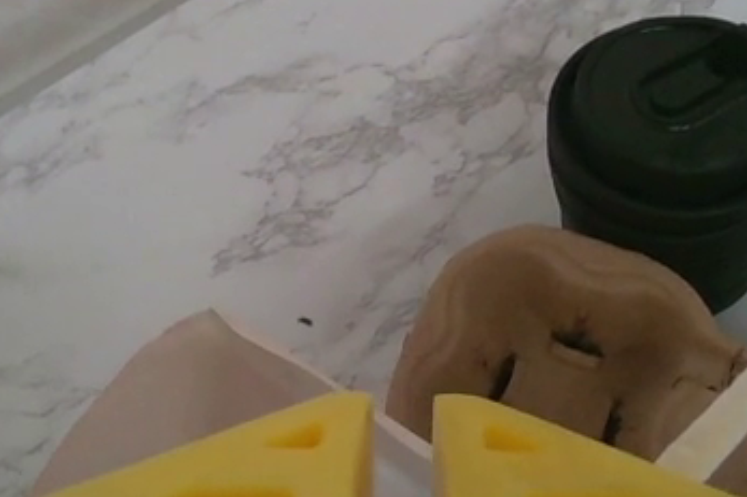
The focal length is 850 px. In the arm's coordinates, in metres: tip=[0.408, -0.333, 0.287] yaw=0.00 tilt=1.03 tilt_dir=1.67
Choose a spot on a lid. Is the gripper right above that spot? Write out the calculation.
Lid: at (681, 97)
Spot straight below the gripper: (406, 437)
Offset right in the picture: about 0.067 m
Offset up in the picture: about 0.144 m
Picture right, in the arm's axes = (cos(yaw), sin(yaw)) = (cos(0.00), sin(0.00)) = (1.000, 0.000)
Picture up, in the arm's axes = (-sin(yaw), cos(yaw)) = (0.000, 1.000)
Move = offset right * picture right + offset up * picture up = 0.067 * (1.000, 0.000) + 0.144 * (0.000, 1.000) = (0.067, 0.144) m
New position = tip + move = (0.408, -0.333) + (0.067, 0.144) = (0.475, -0.189) m
Length of the move = sqrt(0.067^2 + 0.144^2) = 0.159 m
Lined up (within 0.02 m)? 0.159 >= 0.02, so no
